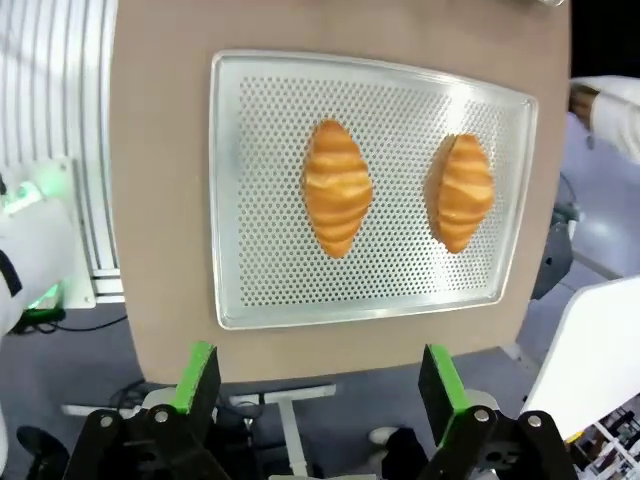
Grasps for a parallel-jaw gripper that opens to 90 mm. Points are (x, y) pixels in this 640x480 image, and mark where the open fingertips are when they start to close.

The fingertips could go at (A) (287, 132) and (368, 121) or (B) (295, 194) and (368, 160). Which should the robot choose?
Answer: B

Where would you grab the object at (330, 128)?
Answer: [[294, 191], [375, 190]]

